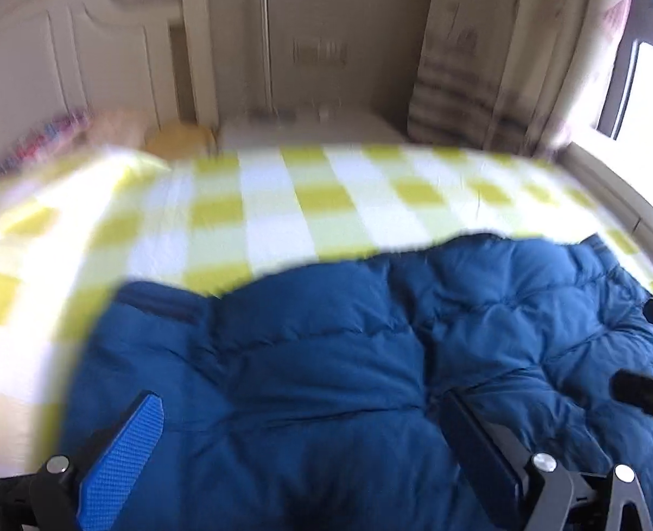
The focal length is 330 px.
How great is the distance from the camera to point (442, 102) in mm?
828

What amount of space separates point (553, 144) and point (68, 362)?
78.5cm

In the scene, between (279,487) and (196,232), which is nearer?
(279,487)

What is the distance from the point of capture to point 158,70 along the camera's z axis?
819 millimetres

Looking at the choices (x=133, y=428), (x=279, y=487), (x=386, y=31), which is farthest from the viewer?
(x=386, y=31)

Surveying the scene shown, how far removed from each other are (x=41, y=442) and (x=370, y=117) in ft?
3.690

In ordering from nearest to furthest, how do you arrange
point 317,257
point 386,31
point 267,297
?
point 267,297 → point 317,257 → point 386,31

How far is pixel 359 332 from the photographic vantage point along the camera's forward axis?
0.169 metres

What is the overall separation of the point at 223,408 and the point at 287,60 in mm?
1094

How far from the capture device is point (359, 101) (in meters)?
1.096

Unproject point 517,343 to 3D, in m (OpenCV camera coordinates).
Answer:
(0.107, 0.040, 0.161)

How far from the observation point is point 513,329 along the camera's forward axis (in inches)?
6.56

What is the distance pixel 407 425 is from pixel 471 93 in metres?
0.935

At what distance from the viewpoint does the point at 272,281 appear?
195 millimetres

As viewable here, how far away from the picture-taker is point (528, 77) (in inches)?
22.48

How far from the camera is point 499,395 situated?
0.139 metres

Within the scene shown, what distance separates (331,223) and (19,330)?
11.92 inches

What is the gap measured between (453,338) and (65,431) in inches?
8.34

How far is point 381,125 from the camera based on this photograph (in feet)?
3.177

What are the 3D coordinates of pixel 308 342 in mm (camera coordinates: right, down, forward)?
(-9, 38, 163)

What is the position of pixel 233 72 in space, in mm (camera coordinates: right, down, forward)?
(-282, -630, 921)

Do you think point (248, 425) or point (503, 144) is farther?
point (503, 144)
